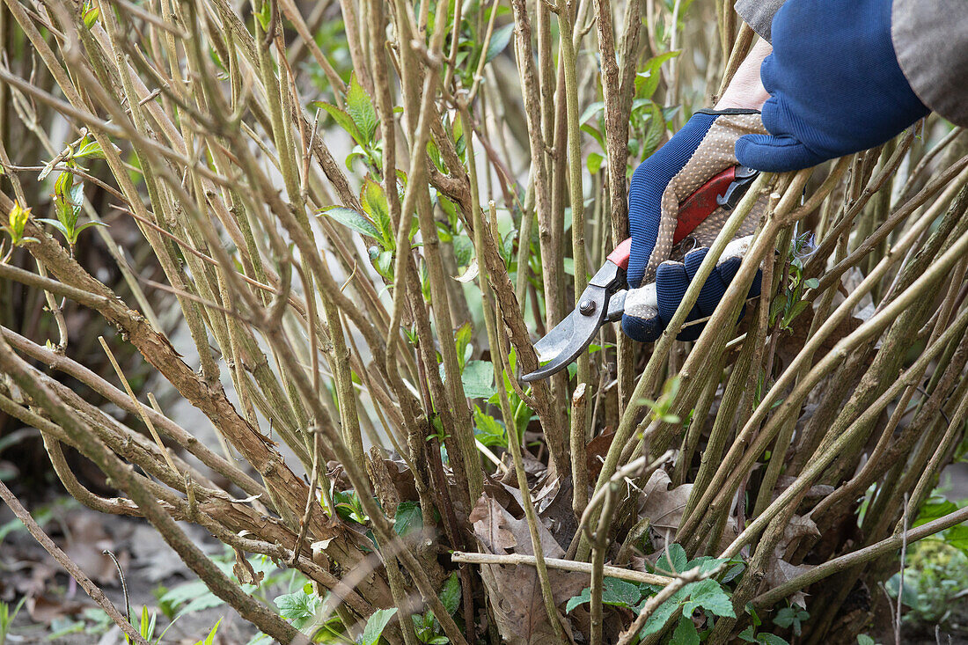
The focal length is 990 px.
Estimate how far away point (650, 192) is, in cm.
64.3
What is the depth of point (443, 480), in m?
0.674
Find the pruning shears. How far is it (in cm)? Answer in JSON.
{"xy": [613, 276], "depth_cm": 64.3}
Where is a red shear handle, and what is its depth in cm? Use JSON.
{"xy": [686, 213], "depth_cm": 64.8}
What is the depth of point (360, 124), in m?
0.638
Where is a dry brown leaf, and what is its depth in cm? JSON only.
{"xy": [520, 579], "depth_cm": 63.9}
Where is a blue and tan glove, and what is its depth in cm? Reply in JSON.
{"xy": [660, 223], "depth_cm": 63.2}
